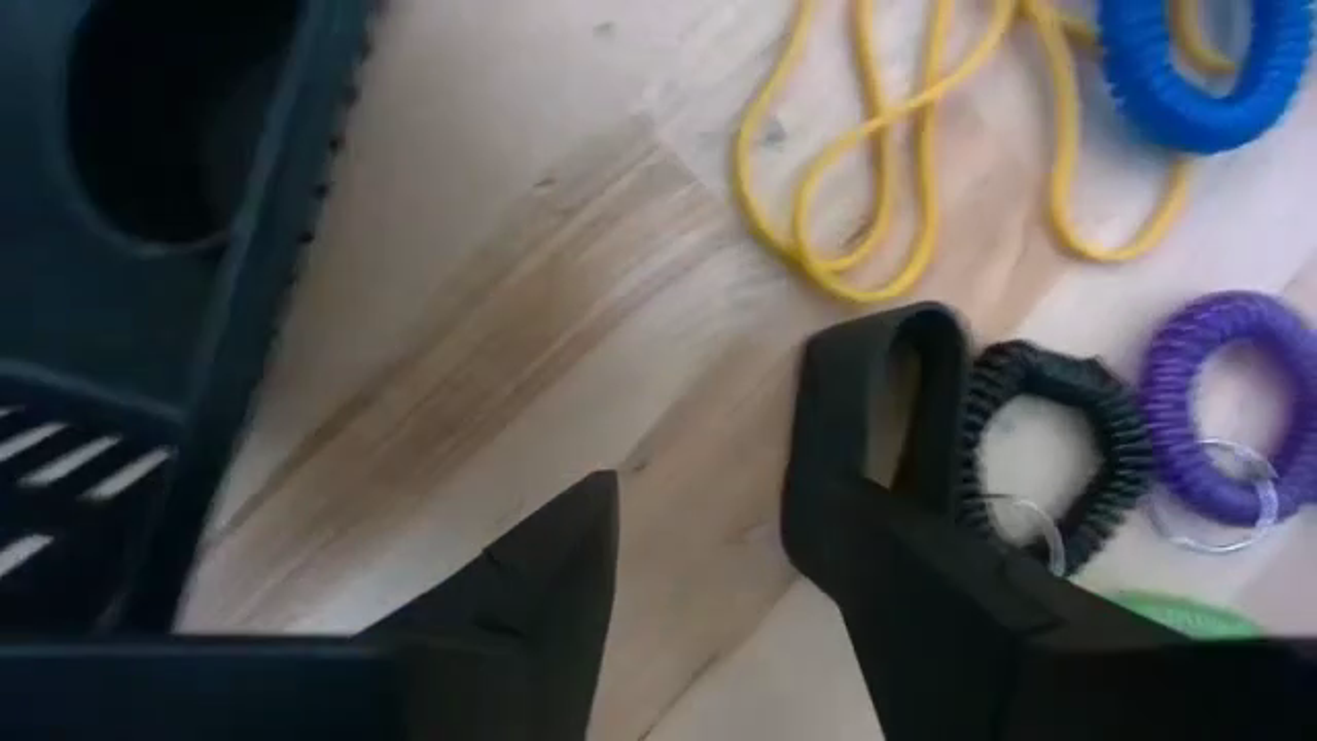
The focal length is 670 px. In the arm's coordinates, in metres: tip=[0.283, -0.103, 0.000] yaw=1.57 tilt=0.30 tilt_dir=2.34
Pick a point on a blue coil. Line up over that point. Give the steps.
Blue coil: at (1196, 122)
Where the gripper would land: (702, 468)
Gap right in the picture ≈ 0.092 m
Gap up in the picture ≈ 0.063 m
Picture right, in the arm's axes = (cos(yaw), sin(yaw)) = (cos(1.57), sin(1.57)) = (0.001, 1.000)
Picture up, in the arm's axes = (-sin(yaw), cos(yaw)) = (-1.000, 0.001)
Move = gap right × picture right + gap up × picture up = 0.092 × (0.001, 1.000) + 0.063 × (-1.000, 0.001) = (-0.063, 0.092) m
Goal = tip + move = (0.283, -0.103) + (-0.063, 0.092) = (0.220, -0.011) m
Length of the move = √((-0.063)² + 0.092²) = 0.112 m
Lined up to begin with (within 0.02 m)? 0.112 ≥ 0.02, so no
